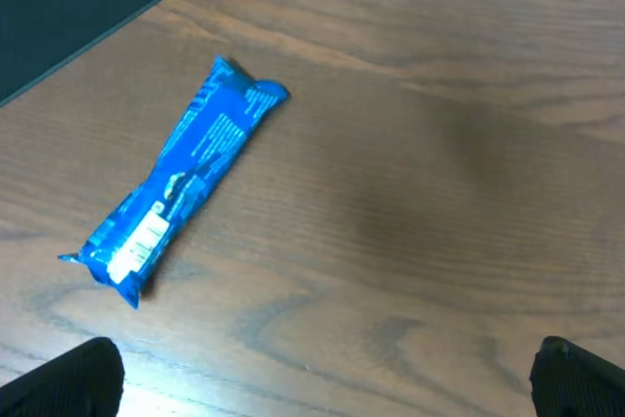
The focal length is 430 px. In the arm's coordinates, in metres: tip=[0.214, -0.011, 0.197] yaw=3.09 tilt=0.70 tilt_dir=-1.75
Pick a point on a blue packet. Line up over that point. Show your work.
Blue packet: at (120, 254)
Where the gripper would land: (291, 343)
Gap right in the image ~ -0.109 m
Gap up in the image ~ 0.053 m
Image right, in the arm's axes = (cos(yaw), sin(yaw)) = (cos(3.09), sin(3.09)) = (-0.999, 0.052)
Image up, in the arm's axes = (-sin(yaw), cos(yaw)) = (-0.052, -0.999)
Move = gap right * image right + gap up * image up = -0.109 * (-0.999, 0.052) + 0.053 * (-0.052, -0.999) = (0.106, -0.059) m
Goal = tip + move = (0.214, -0.011) + (0.106, -0.059) = (0.320, -0.070) m
Length of the move = sqrt(0.106**2 + (-0.059)**2) = 0.121 m
Lined up before moving (within 0.02 m)? 0.121 >= 0.02, so no
